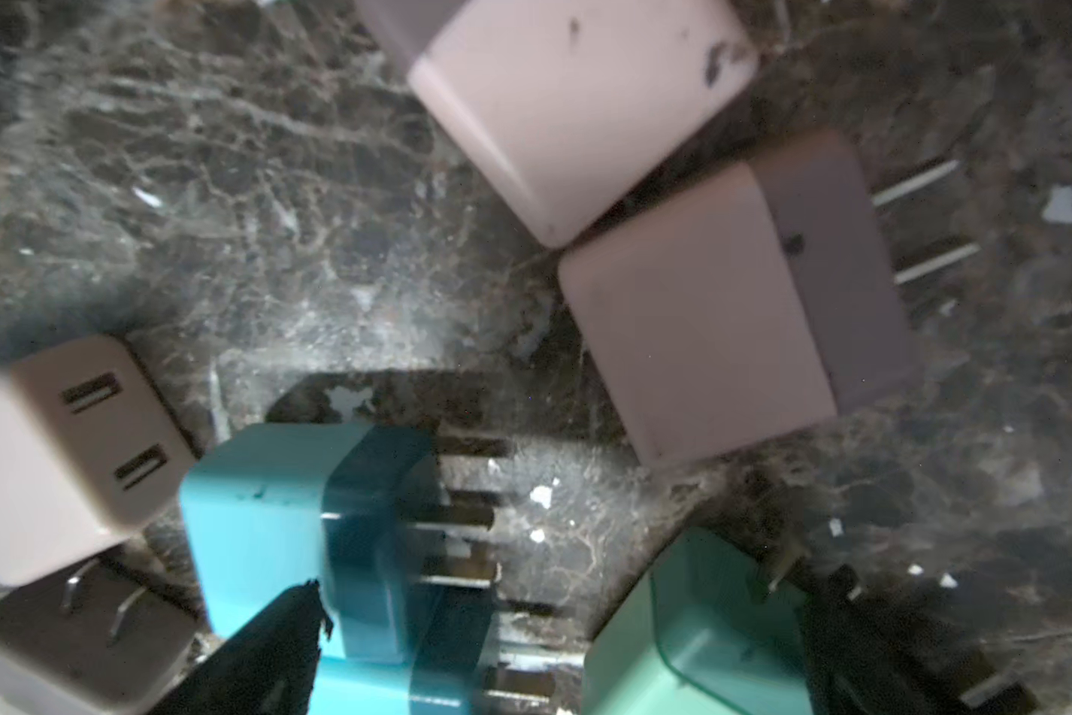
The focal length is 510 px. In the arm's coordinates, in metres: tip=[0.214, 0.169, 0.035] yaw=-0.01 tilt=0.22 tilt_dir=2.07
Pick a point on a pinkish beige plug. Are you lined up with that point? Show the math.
Pinkish beige plug: at (545, 7)
Going straight down, the gripper lands at: (570, 516)
Gap right in the image: about -0.003 m
Gap up in the image: about 0.094 m
Image right, in the arm's axes = (cos(yaw), sin(yaw)) = (cos(-0.01), sin(-0.01)) = (1.000, -0.010)
Image up, in the arm's axes = (-sin(yaw), cos(yaw)) = (0.010, 1.000)
Move = gap right * image right + gap up * image up = -0.003 * (1.000, -0.010) + 0.094 * (0.010, 1.000) = (-0.002, 0.094) m
Goal = tip + move = (0.214, 0.169) + (-0.002, 0.094) = (0.212, 0.263) m
Distance to move = sqrt((-0.002)^2 + 0.094^2) = 0.094 m
Lined up (within 0.02 m)? 0.094 >= 0.02, so no
